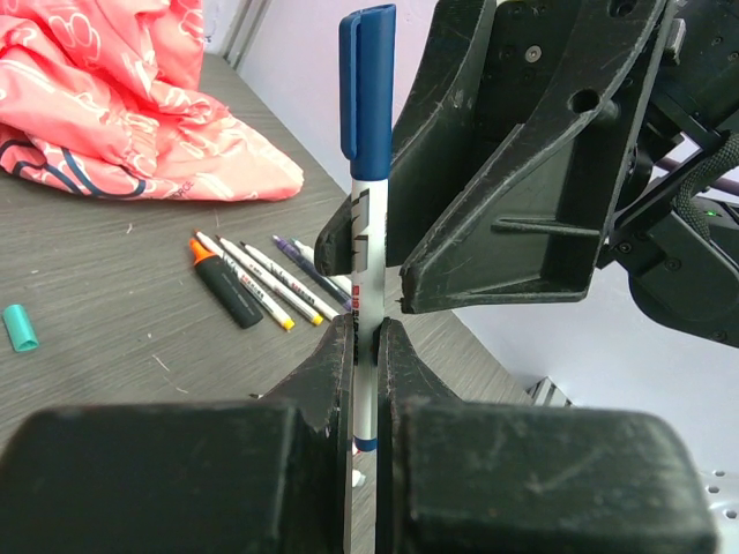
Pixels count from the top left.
From the viewpoint of this photo, pixel x=392, y=398 is 8.2 cm away.
The distance from the camera to pixel x=663, y=97 is 19.7 cm.
Between pixel x=329, y=39 and pixel x=117, y=263, the one that comes first in depth is pixel x=117, y=263.
The camera sees pixel x=398, y=239 at a depth of 15.5 cm.
The depth at pixel x=315, y=50 is 68.8 cm.
Measured from the camera, pixel x=517, y=268 is 15.2 cm away.
